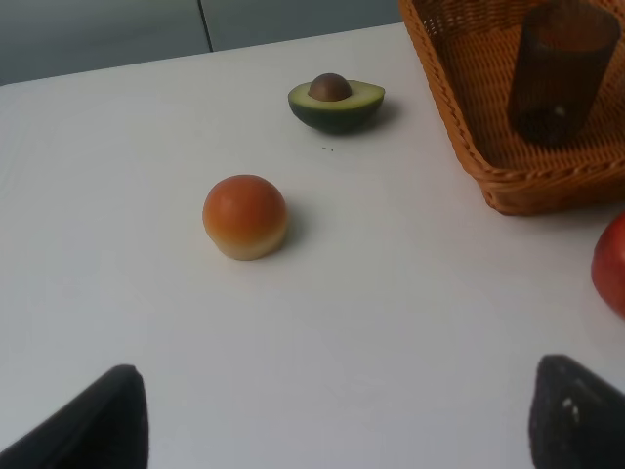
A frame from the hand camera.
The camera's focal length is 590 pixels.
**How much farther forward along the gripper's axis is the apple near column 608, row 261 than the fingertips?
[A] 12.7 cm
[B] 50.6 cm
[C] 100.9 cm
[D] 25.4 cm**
D

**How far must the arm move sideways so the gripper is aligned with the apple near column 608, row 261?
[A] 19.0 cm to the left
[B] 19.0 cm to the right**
B

